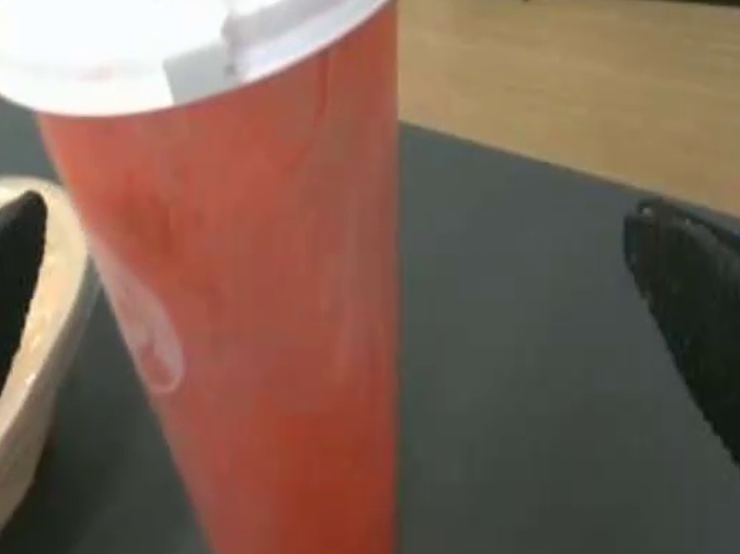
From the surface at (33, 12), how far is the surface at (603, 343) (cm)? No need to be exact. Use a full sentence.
In the real scene, the surface at (33, 12) and the surface at (603, 343) are separated by 25 cm, point to point.
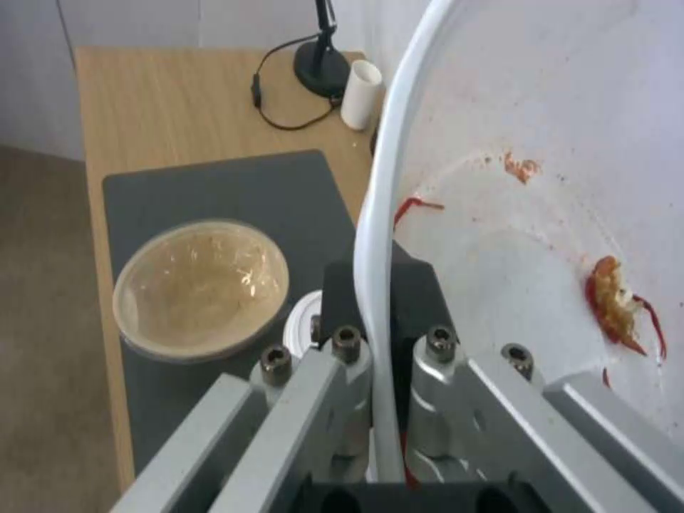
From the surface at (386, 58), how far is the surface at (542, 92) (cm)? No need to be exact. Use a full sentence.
In the real scene, the surface at (386, 58) and the surface at (542, 92) are separated by 84 cm, point to point.
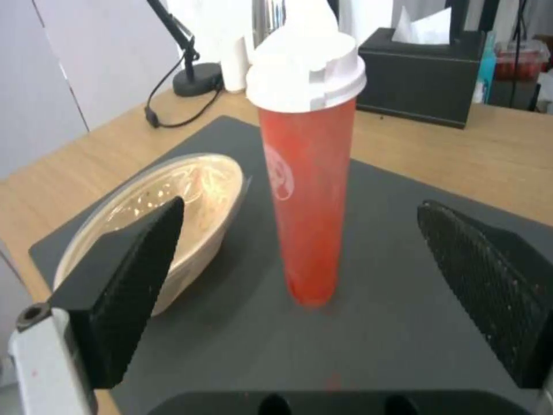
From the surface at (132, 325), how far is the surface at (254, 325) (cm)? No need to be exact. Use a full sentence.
In the real scene, the surface at (132, 325) and the surface at (254, 325) are separated by 22 cm, point to point.
